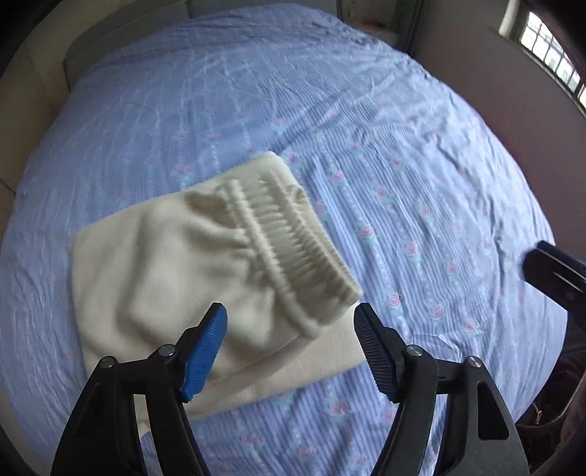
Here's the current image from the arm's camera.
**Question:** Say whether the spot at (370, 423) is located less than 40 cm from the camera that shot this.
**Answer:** yes

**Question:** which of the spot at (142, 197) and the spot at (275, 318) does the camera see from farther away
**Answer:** the spot at (142, 197)

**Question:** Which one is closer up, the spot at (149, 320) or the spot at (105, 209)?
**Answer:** the spot at (149, 320)

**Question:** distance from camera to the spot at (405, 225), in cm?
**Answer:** roughly 26.0 cm

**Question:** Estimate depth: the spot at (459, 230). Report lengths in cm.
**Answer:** roughly 26.2 cm

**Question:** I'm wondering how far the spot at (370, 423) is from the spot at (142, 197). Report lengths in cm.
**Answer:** roughly 40.7 cm

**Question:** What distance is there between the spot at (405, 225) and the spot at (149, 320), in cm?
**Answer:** roughly 29.7 cm

